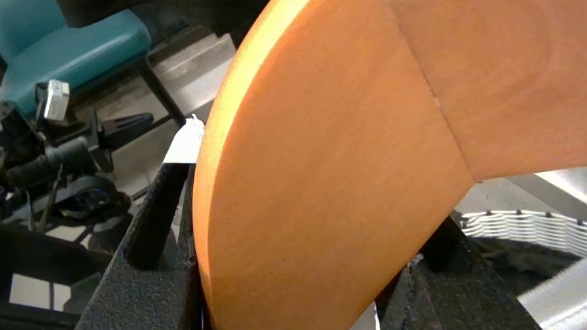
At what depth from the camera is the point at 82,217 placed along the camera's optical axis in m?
0.62

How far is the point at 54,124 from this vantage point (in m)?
0.56

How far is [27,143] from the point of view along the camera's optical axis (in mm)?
545

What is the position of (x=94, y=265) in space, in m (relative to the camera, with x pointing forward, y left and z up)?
(0.372, 0.176, -0.090)

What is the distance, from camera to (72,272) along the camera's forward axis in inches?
14.27

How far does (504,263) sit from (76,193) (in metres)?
0.64

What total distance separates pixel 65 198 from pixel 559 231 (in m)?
0.73

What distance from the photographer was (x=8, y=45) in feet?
3.96

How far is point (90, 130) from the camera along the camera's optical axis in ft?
1.89

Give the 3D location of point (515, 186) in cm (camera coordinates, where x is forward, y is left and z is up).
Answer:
(111.8, -53.1, -5.0)

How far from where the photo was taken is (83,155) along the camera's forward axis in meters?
0.57

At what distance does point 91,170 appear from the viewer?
0.60 metres

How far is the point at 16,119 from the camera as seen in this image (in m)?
0.52

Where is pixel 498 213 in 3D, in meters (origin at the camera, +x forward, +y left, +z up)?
(0.737, -0.324, -0.076)
